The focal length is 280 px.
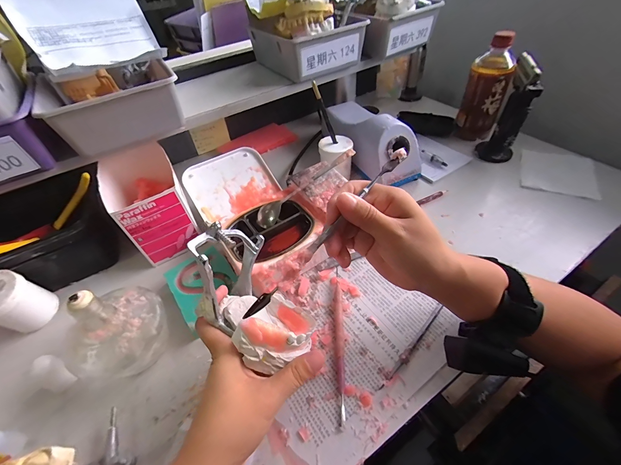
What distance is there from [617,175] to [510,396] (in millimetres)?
447

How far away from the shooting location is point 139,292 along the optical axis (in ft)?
1.020

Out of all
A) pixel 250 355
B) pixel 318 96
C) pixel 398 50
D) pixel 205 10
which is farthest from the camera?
pixel 205 10

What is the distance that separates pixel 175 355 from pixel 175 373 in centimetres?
1.9

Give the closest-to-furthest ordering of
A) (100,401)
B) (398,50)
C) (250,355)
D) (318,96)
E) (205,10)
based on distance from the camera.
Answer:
1. (250,355)
2. (100,401)
3. (318,96)
4. (398,50)
5. (205,10)

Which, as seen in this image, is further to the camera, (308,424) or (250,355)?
(308,424)

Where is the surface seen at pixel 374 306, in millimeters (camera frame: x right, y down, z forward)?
(77, 89, 337)

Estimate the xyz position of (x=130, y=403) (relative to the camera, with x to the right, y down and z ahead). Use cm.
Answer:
(-18.3, 17.4, 28.6)

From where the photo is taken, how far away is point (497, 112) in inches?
20.63

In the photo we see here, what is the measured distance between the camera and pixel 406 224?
0.219 metres

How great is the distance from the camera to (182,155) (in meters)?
0.584

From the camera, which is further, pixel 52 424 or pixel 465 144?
pixel 465 144

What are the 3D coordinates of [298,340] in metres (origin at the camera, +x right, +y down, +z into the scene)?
(-0.010, 0.088, 0.229)

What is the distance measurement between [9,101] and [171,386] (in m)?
0.356

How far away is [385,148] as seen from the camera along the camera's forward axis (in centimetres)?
44.0

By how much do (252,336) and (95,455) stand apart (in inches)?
7.55

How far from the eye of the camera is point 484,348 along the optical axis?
0.855 ft

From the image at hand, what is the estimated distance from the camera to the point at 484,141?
1.784 feet

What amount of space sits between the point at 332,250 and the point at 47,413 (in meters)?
0.339

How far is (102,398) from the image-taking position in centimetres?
29.7

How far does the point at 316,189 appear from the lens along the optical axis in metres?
0.388

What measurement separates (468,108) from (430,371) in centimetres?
49.0

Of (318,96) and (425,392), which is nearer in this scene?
(425,392)
